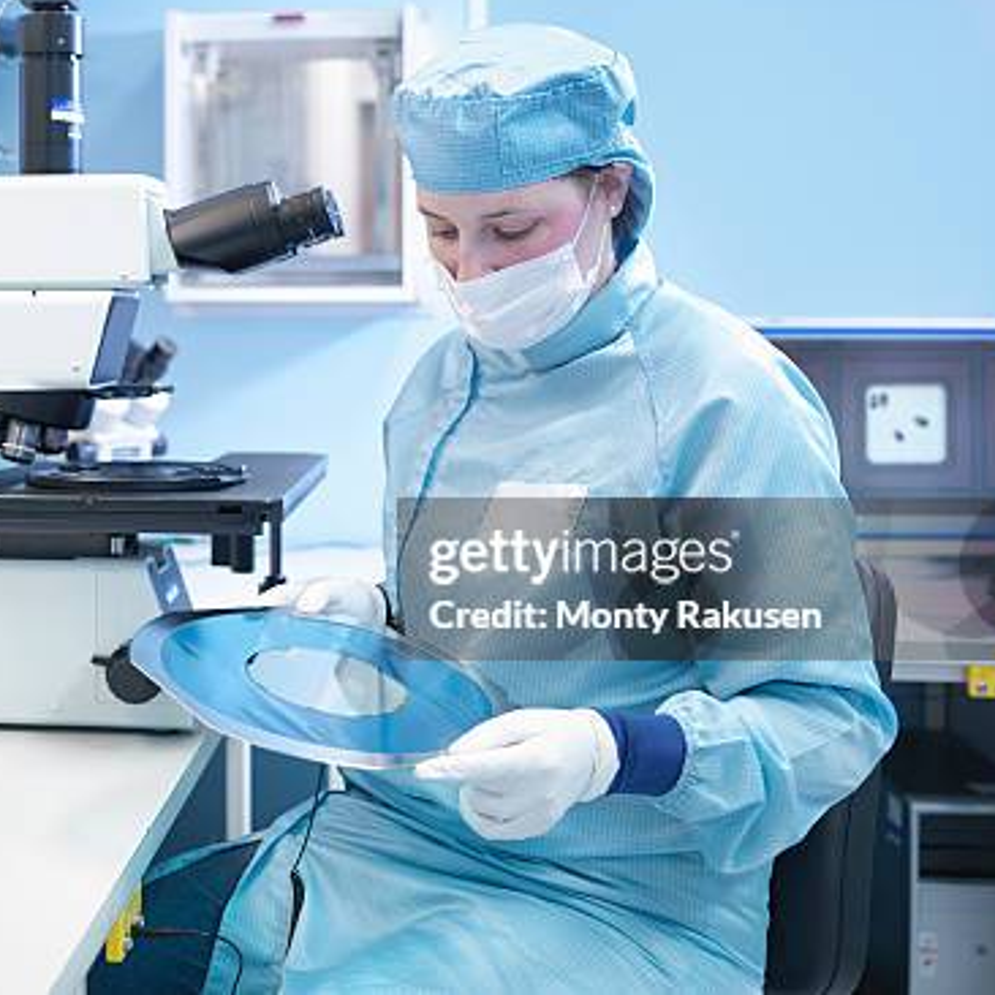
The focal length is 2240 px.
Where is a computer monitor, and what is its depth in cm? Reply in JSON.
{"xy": [925, 425], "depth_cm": 298.7}
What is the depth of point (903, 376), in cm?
297.9
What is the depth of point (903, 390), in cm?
298.3
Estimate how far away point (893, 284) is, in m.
3.273
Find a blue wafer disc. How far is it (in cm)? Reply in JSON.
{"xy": [313, 686], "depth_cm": 184.3}
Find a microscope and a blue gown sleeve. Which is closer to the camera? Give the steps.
Microscope: at (25, 392), depth ≈ 204.9 cm
Blue gown sleeve: at (773, 702), depth ≈ 176.9 cm
Depths: 176.9 < 204.9
Answer: blue gown sleeve
